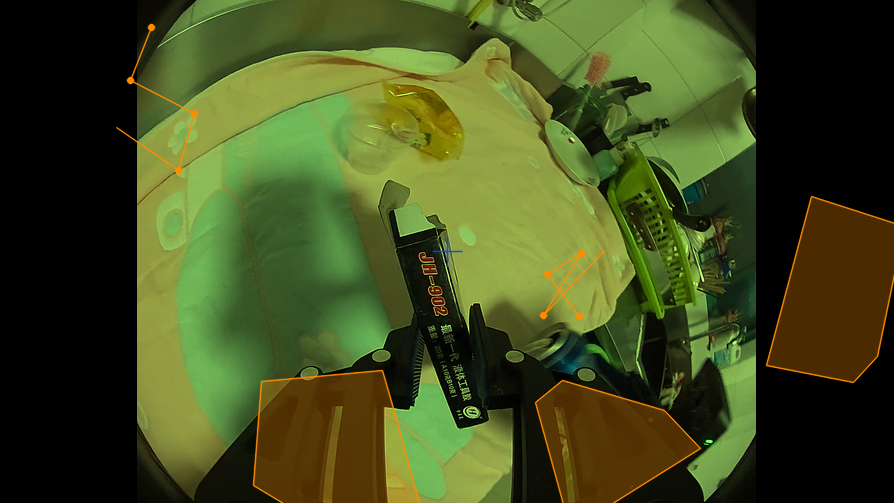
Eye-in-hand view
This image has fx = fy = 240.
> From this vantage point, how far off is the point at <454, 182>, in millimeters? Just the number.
250
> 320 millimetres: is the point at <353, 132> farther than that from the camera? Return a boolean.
False
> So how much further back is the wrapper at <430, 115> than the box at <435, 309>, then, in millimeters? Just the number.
101
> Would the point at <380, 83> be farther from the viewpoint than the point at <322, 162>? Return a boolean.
True
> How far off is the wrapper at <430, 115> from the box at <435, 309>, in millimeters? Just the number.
177
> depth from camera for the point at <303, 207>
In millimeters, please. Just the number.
160
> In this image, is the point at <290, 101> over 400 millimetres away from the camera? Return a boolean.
False
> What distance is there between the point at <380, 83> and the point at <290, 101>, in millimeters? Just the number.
129
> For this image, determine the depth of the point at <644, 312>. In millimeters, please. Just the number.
486
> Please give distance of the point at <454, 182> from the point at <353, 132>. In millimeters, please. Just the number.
120
